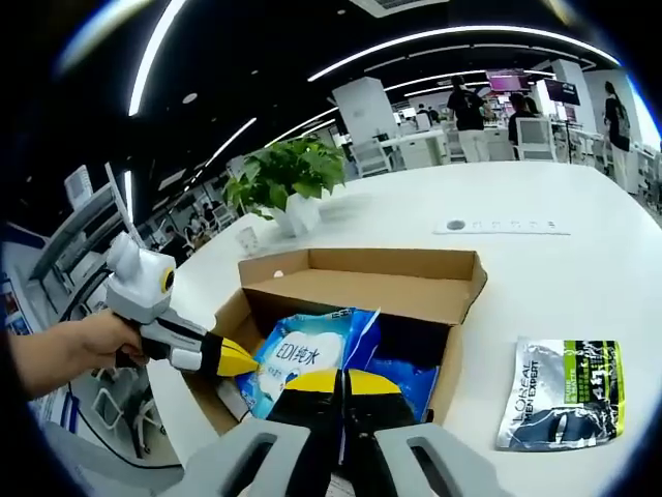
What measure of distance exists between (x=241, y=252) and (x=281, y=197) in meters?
0.404

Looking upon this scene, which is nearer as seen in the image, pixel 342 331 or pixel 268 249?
pixel 342 331

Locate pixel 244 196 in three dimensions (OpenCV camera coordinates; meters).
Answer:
(-0.274, -0.198, 0.556)

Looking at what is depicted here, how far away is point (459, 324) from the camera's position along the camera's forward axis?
0.422 feet

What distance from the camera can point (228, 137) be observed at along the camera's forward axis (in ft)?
14.239

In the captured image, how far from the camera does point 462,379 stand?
0.169 m

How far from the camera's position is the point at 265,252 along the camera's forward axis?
2.210ft

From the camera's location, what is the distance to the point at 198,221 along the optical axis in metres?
4.788

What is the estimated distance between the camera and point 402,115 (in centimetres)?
475.1

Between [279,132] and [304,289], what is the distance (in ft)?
20.421

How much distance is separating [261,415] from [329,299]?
133 millimetres

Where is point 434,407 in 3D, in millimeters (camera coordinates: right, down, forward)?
(51, 78, 94)

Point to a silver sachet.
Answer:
(564, 393)

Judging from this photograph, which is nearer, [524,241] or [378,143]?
[524,241]

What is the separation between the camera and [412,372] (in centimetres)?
15.8

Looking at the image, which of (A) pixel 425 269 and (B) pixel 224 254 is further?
(B) pixel 224 254

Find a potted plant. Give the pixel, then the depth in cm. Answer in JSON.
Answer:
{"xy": [290, 186], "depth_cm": 55.6}

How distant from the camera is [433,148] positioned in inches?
103.58

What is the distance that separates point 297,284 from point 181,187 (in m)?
6.639
